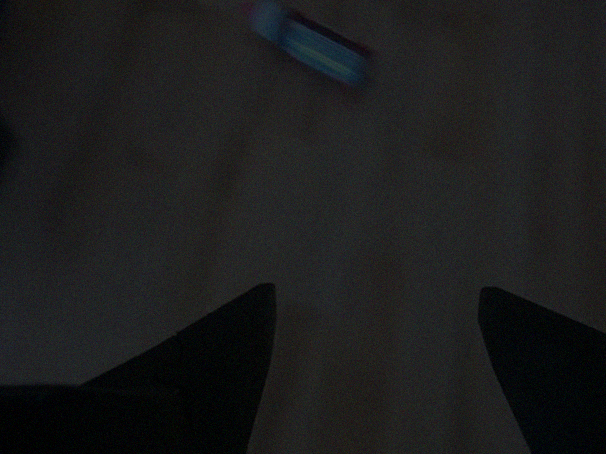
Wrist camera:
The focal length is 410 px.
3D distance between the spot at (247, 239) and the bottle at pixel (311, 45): 16 cm
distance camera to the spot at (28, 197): 31 cm
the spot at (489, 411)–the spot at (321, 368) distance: 12 cm
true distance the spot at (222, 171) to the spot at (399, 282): 16 cm
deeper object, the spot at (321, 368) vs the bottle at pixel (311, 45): The bottle at pixel (311, 45)
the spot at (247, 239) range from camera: 30 cm
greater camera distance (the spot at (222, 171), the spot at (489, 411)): The spot at (222, 171)
